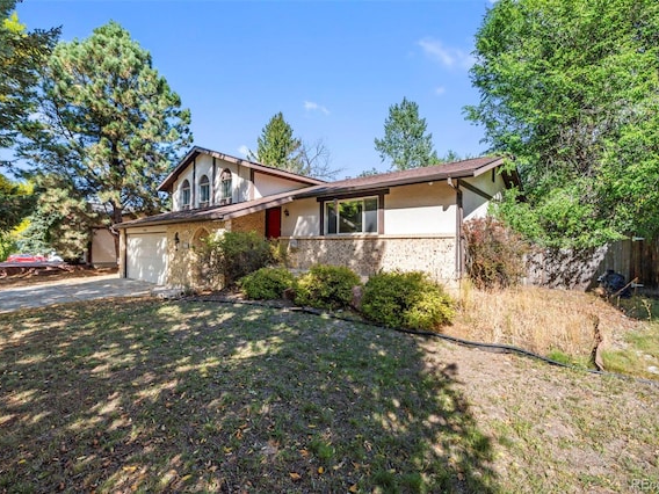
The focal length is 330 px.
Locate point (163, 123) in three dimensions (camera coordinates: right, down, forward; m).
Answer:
(-9.70, -7.21, 19.59)

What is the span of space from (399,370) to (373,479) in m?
2.03

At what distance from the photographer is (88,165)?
18.3 meters

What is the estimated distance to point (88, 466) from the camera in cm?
276

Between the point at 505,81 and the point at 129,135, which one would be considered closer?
the point at 505,81

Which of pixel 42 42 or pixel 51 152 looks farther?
pixel 51 152

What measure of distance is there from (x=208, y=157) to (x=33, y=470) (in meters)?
15.4

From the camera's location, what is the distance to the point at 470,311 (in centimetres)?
679

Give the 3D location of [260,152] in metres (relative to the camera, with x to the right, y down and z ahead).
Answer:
(-6.43, -8.83, 31.20)

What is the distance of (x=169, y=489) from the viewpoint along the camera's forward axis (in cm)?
253

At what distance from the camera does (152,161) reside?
19613 mm

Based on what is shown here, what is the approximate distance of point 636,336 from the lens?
6.30 m

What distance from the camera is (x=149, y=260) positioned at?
15497 millimetres

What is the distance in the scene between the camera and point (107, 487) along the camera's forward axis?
2.56 metres

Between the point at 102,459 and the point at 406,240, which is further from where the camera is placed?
the point at 406,240

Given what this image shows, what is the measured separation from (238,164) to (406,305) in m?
11.0

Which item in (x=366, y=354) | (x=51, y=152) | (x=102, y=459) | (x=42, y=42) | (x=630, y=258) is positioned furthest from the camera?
(x=51, y=152)

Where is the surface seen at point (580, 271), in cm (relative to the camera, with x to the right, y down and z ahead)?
(890, 88, 1161)

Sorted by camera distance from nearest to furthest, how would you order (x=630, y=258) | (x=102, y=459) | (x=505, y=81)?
(x=102, y=459) → (x=630, y=258) → (x=505, y=81)

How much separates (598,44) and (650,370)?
12710 millimetres

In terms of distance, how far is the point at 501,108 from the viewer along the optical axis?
14.3 m

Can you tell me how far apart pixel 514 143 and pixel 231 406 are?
14.5 m

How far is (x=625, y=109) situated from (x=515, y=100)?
3.58 m
